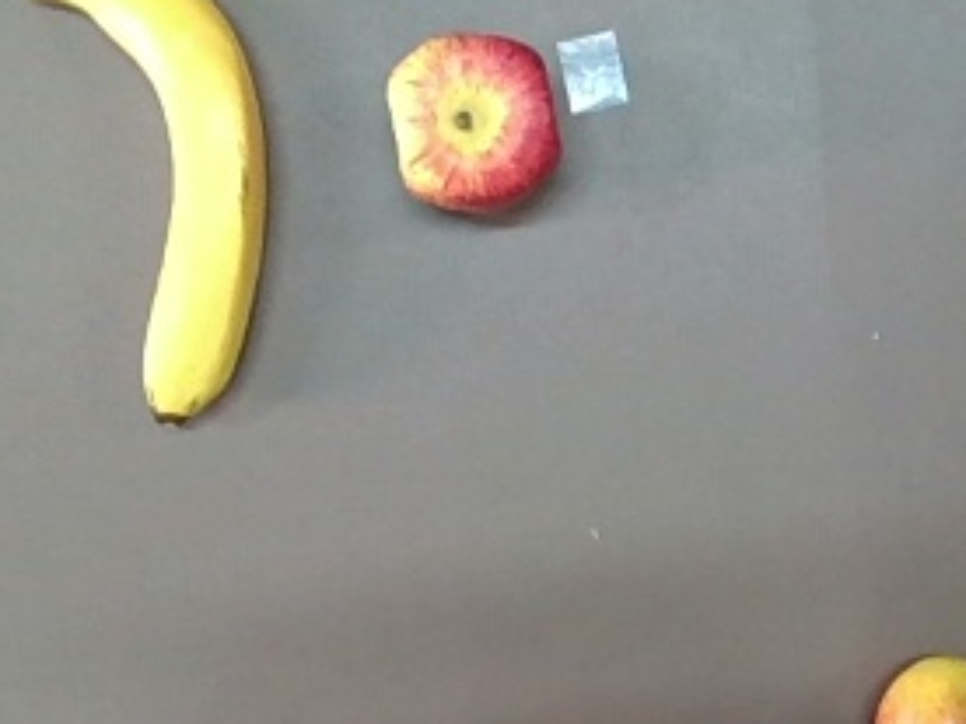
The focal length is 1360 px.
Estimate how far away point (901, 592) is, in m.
0.592
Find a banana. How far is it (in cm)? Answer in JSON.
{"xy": [148, 8], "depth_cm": 52.8}
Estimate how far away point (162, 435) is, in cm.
57.9
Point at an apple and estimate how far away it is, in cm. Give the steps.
Location: (467, 96)
Endpoints: (460, 36), (489, 212)
Apparent size = √((489 − 460)² + (212 − 36)²) = 178 px
Physical size ≈ 6.4 cm
Depth = focal length × physical size / apparent size = 1360 × 6.4 / 178 = 48.9 cm
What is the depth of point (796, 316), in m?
0.573
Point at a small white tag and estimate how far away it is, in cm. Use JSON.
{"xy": [593, 68], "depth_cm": 55.6}
